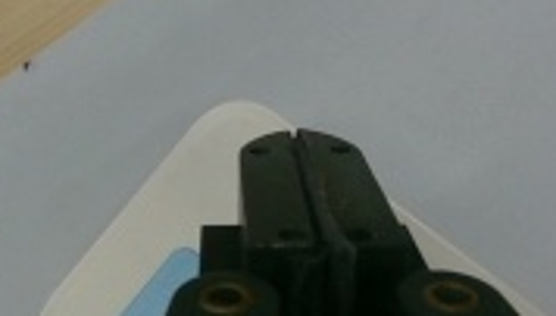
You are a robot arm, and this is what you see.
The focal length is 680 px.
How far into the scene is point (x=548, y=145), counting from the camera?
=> 152 millimeters
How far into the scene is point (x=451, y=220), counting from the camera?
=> 152 millimeters
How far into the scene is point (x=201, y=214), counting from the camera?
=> 134 millimeters
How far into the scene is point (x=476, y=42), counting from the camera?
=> 162 millimeters
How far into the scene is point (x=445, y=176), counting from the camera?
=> 155 millimeters
